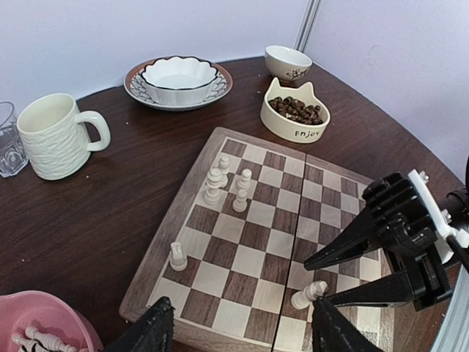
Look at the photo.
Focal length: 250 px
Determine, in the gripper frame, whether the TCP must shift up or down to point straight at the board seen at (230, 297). down
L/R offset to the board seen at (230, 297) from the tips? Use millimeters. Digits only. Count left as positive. +12
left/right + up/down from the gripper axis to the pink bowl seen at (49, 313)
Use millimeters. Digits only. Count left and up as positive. (+193, -103)
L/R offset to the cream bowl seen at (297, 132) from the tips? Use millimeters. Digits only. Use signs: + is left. -89
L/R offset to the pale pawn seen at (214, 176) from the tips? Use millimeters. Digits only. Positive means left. +30
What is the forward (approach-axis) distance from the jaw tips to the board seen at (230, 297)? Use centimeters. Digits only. 9.0
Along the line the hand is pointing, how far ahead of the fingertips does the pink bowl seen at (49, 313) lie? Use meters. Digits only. 0.038
